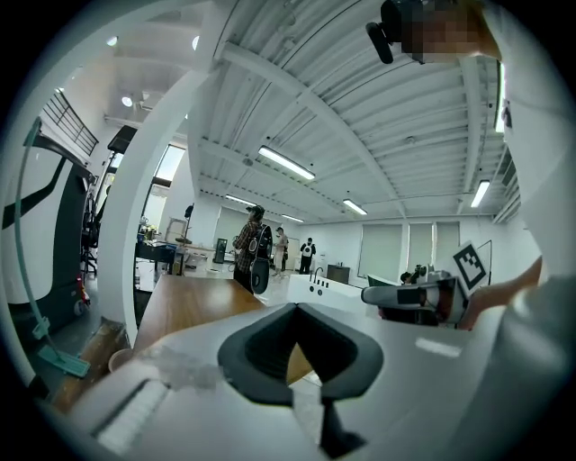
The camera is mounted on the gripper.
Question: Tell which is farther away: the tabletop @ column 193, row 302 or point column 175, row 222.
Answer: Point column 175, row 222

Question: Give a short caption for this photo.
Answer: A gripper's wide-angle view of a bright workspace with people in the background.

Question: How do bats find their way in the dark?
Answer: Many bats make high-pitched calls and listen for the echoes.

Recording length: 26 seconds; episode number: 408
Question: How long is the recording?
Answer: 26 seconds

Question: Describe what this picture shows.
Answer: A fisheye view of a bright white room with ceiling lights, a few people standing in the background, a wooden surface, and dark gripper jaws in the foreground.

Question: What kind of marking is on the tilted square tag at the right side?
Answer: A black and white blocky marker pattern

Question: distance camera point column 386, row 167
[m]
Answer: 2.2 m

Question: how far away is point column 297, row 238 from the camera in this shot
[m]
Answer: 5.6 m

